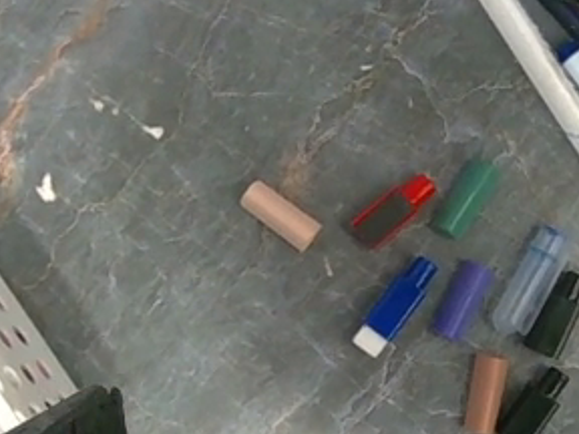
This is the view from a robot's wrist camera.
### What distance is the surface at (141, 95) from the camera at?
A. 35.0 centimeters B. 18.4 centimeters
A. 35.0 centimeters

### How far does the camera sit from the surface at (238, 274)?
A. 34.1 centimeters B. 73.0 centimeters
A. 34.1 centimeters

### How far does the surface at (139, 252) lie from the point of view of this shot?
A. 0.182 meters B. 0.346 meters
B. 0.346 meters

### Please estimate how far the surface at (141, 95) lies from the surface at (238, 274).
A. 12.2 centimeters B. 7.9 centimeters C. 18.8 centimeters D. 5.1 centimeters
B. 7.9 centimeters

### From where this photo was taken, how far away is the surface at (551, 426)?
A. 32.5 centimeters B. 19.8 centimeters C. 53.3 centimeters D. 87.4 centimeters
A. 32.5 centimeters

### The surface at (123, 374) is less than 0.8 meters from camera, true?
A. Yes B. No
A. Yes

